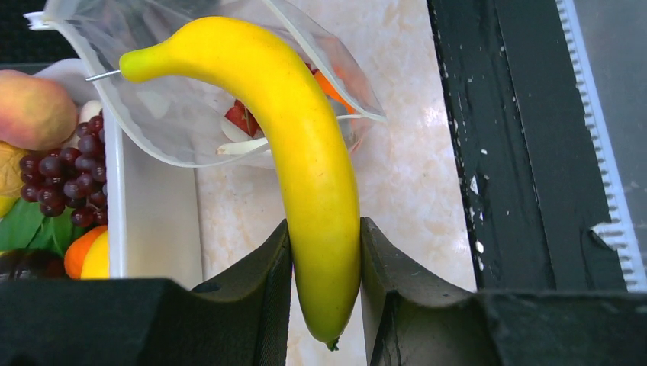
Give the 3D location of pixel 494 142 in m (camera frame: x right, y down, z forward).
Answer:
(0.167, -0.040, 0.329)

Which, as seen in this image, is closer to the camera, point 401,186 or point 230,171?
point 401,186

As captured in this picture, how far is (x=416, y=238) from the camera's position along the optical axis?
34.3cm

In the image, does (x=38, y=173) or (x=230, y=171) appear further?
(x=230, y=171)

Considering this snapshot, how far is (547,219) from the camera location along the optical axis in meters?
0.303

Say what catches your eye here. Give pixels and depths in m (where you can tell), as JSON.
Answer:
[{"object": "zip-top bag", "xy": [182, 130]}, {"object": "banana", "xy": [305, 137], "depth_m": 0.127}]

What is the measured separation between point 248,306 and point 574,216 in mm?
331

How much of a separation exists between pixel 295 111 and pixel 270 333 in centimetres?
8.0

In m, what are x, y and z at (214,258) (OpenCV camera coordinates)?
(-0.144, 0.096, 0.414)

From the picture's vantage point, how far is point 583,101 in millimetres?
307

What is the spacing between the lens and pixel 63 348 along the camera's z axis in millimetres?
30

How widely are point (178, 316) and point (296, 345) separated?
0.366 meters

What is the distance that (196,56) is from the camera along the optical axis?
14.3 cm

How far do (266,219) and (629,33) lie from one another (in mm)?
413

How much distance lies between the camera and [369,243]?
112 mm

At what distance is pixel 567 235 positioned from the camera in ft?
0.968

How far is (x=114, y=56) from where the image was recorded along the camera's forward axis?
0.611ft
